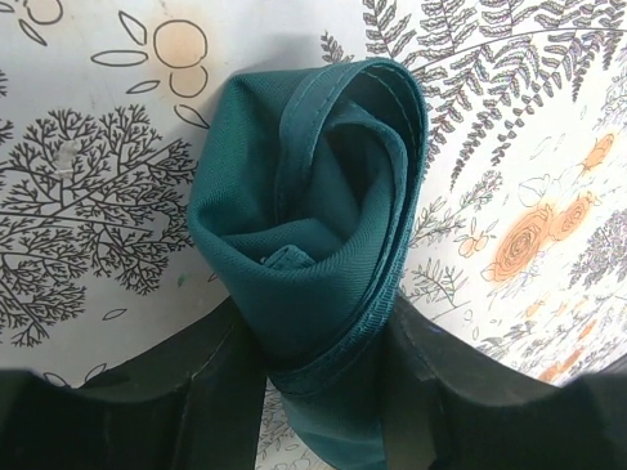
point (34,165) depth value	9.6 cm
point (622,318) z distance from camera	45.3 cm
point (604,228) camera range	29.6 cm
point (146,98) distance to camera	10.1 cm
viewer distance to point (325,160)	11.1 cm
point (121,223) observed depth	11.4 cm
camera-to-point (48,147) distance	9.6 cm
